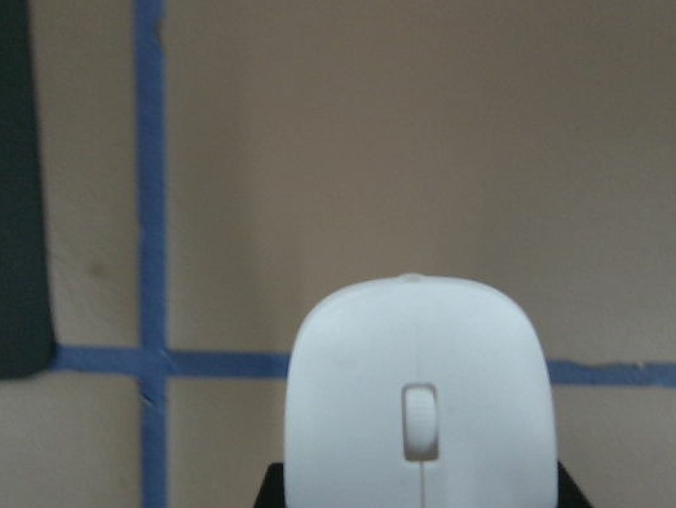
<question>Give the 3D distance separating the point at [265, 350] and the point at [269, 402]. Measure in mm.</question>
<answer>The distance from the point at [265, 350] to the point at [269, 402] is 20 mm.</answer>
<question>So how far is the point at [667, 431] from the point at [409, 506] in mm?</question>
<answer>The point at [667, 431] and the point at [409, 506] are 167 mm apart.</answer>
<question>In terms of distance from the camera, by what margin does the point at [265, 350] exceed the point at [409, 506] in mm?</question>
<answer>The distance from the camera to the point at [265, 350] minus the distance to the point at [409, 506] comes out to 103 mm.</answer>
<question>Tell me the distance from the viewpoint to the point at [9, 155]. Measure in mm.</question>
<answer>Measured from the camera, the point at [9, 155] is 212 mm away.</answer>
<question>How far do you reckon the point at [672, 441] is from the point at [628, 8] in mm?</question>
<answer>The segment joining the point at [672, 441] and the point at [628, 8] has a length of 170 mm.</answer>
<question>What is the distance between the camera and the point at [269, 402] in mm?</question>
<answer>Along the camera's viewing axis, the point at [269, 402] is 226 mm out.</answer>
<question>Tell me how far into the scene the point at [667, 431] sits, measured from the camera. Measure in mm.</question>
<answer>The depth of the point at [667, 431] is 236 mm.</answer>
